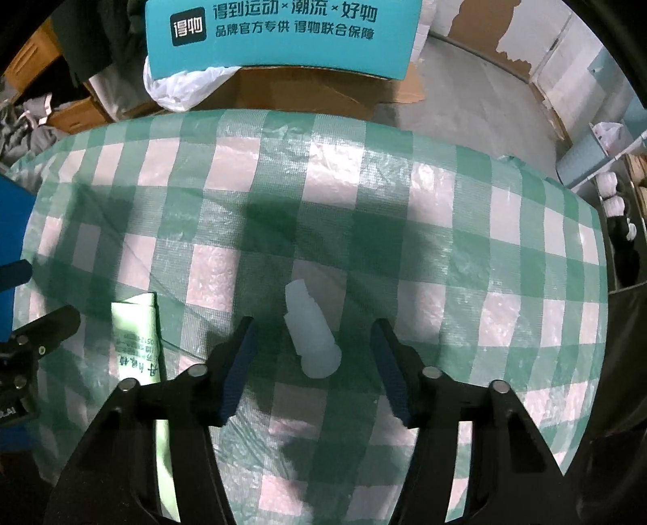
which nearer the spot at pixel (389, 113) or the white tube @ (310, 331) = white tube @ (310, 331)
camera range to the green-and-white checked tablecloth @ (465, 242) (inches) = 5
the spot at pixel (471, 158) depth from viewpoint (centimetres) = 13
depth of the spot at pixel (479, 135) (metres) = 0.61
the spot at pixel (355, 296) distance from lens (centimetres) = 13
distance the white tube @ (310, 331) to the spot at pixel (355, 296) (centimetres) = 3
